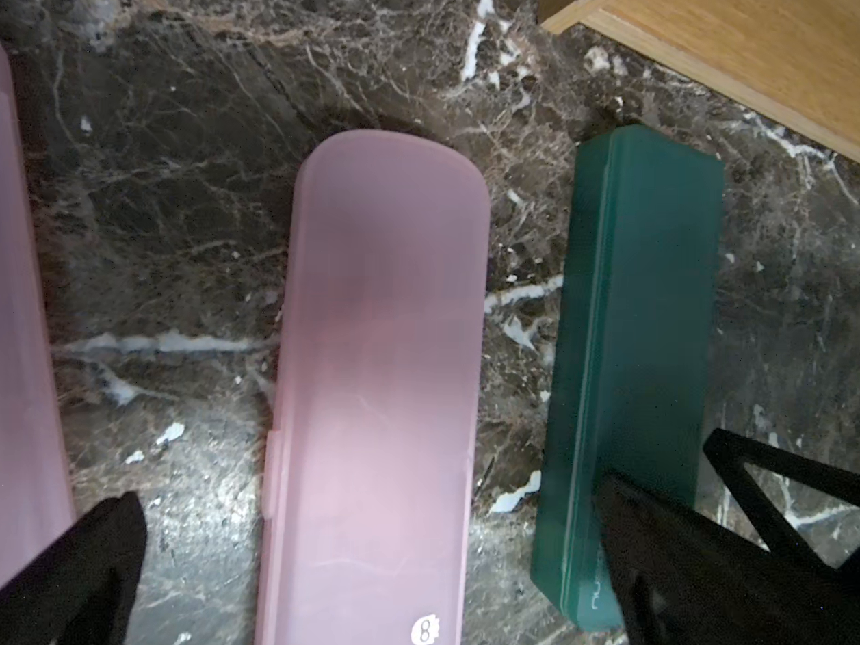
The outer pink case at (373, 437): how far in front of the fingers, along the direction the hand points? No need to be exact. approximately 2 in
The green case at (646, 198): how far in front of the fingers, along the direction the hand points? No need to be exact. approximately 5 in
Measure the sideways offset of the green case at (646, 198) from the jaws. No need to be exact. 5 in to the right
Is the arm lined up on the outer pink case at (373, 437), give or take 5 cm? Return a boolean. true
